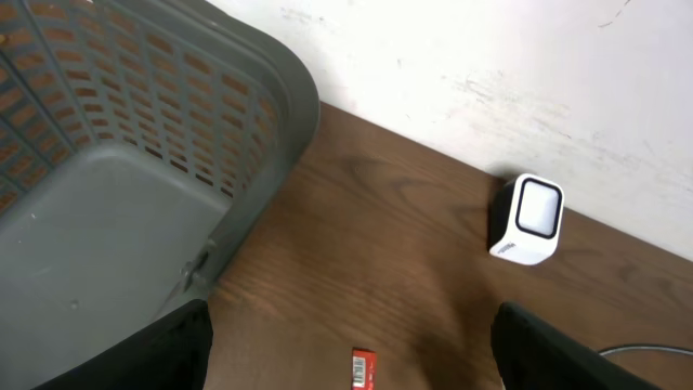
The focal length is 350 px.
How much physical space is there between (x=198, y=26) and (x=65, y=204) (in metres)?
0.326

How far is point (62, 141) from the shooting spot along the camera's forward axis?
42.4 cm

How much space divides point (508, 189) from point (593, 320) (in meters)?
0.257

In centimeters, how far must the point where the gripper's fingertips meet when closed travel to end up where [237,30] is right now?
24.7

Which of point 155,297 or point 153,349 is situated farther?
point 155,297

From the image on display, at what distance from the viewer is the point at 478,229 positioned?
0.582 m

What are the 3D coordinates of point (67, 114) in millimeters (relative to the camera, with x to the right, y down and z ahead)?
(-334, -96, 413)

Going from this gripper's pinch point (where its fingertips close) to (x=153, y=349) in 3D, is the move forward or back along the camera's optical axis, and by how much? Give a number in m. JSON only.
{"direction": "back", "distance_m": 0.026}

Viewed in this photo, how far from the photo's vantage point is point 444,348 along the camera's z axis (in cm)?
48.1

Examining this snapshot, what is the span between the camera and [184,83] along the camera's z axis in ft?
1.094

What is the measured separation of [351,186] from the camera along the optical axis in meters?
0.552

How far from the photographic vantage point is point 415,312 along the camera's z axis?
19.35 inches

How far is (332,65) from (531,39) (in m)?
0.275

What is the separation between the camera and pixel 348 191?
547mm

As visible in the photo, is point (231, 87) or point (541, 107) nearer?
point (231, 87)

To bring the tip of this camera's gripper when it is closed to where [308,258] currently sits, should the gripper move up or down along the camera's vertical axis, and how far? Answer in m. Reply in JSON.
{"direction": "down", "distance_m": 0.053}

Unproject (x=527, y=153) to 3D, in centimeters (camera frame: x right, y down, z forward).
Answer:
(29.5, -7.0, 57.8)

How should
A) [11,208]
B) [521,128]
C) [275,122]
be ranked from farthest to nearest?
[521,128] → [11,208] → [275,122]

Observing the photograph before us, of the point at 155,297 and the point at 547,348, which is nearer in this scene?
the point at 547,348

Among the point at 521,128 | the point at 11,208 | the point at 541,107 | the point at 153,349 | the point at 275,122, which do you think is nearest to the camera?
the point at 153,349

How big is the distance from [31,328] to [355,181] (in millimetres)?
430

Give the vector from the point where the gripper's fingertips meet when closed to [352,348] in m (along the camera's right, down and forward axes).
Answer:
(0.005, 0.162, 0.354)

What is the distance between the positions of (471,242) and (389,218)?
0.469 feet

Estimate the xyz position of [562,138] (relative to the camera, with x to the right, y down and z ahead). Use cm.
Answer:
(32.3, -8.7, 53.0)

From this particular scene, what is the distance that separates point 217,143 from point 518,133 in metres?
0.442

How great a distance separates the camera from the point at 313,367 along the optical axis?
0.428 meters

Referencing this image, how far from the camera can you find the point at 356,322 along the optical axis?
1.523 feet
